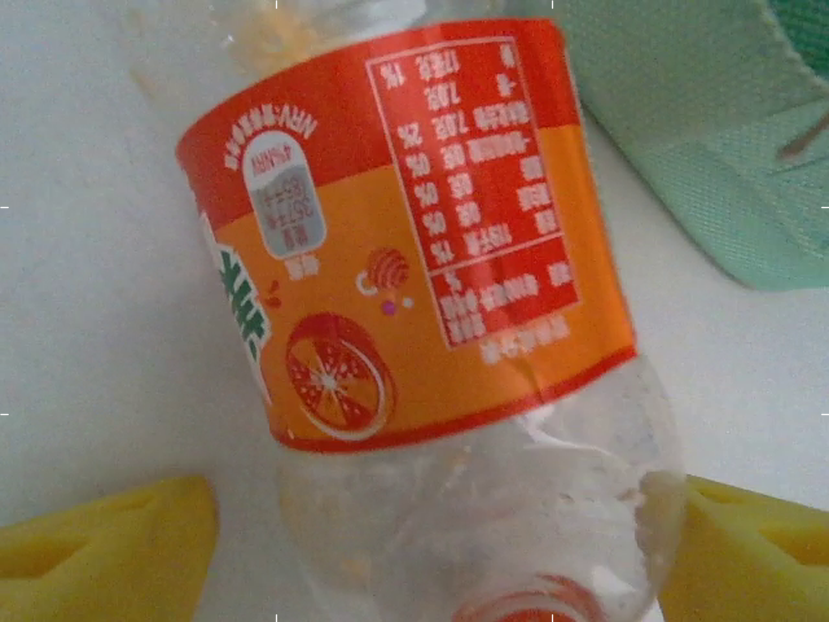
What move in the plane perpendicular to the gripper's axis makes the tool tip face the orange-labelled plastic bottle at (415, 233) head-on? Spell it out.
Zero centimetres left; five centimetres up
